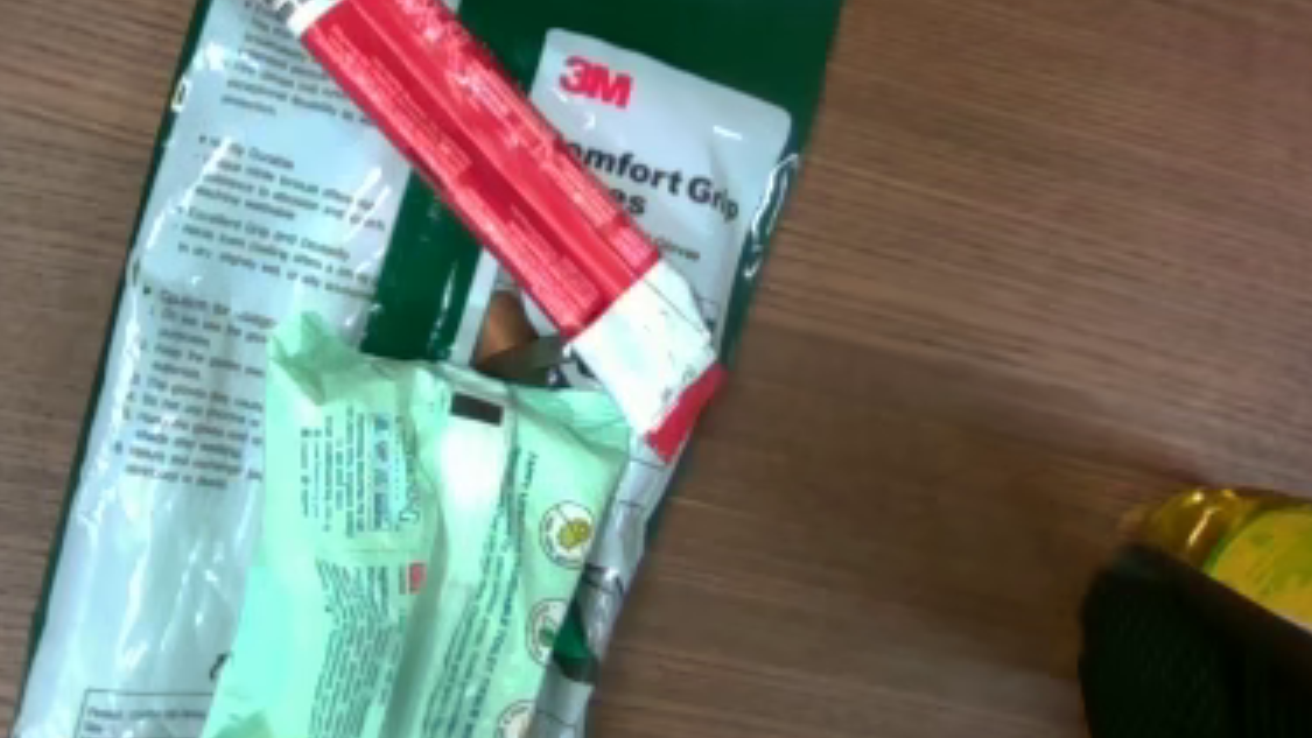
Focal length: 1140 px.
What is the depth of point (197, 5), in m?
0.244
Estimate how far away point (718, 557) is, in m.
0.266
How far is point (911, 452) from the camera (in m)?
0.273
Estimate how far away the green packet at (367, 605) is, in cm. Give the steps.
Real size ≈ 5.9 cm
Edge pixels: (251, 581), (552, 644)
Size in the image = √((552 - 251)² + (644 - 581)²) = 308 px
Depth = focal length · real size / size in the image = 1140 · 5.9 / 308 = 21.8 cm
